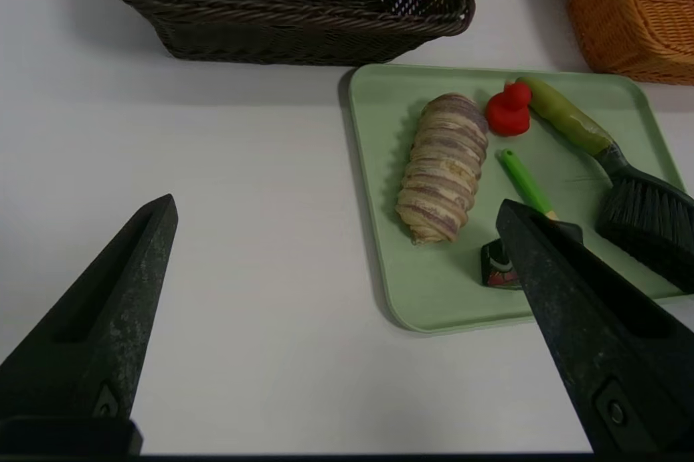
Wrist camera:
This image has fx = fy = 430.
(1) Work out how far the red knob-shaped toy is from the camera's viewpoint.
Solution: Looks like 439 mm.
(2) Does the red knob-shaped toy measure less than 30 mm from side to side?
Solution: no
